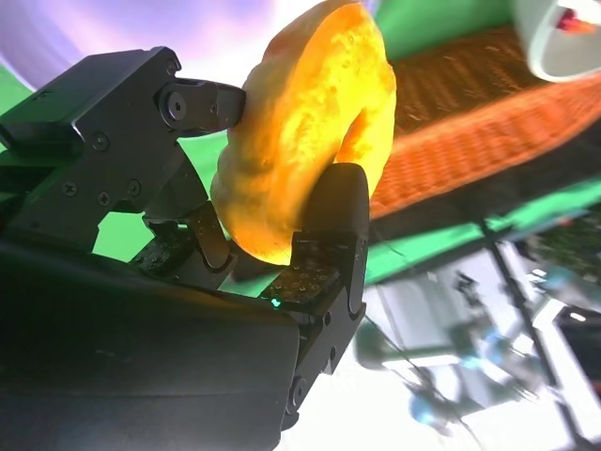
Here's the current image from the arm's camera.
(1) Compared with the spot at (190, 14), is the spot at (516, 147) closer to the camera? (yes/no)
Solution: No
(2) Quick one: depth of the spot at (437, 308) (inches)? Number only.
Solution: 63.1
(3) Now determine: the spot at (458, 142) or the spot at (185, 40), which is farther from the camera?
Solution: spot at (458, 142)
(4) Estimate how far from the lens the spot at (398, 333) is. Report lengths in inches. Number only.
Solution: 71.9
